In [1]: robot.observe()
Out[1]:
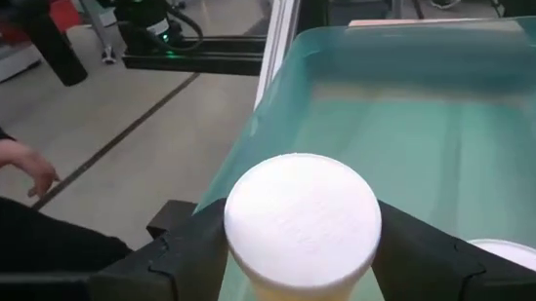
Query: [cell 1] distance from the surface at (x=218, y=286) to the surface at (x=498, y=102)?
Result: Approximately 27.6 centimetres
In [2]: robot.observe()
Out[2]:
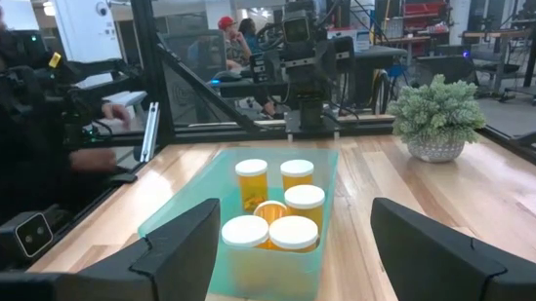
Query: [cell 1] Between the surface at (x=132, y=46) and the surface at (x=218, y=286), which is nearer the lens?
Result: The surface at (x=218, y=286)
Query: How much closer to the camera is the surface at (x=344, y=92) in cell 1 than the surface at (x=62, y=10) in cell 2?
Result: 279.9 centimetres
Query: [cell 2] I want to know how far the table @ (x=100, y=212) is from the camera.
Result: Approximately 49.1 centimetres
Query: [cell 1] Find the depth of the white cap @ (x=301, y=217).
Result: Approximately 8.6 centimetres
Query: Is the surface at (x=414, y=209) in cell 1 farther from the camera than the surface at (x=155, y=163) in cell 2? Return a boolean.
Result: False
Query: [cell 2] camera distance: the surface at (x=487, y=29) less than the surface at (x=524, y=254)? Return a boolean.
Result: False
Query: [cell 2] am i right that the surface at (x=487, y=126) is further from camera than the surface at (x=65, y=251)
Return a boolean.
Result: True
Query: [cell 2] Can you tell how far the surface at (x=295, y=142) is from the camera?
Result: Approximately 73.1 centimetres
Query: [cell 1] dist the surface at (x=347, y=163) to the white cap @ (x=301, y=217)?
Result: Approximately 15.6 centimetres
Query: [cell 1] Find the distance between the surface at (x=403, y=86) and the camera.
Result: Approximately 29.0 centimetres
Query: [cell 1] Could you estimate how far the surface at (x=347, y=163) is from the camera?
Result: Approximately 23.3 centimetres
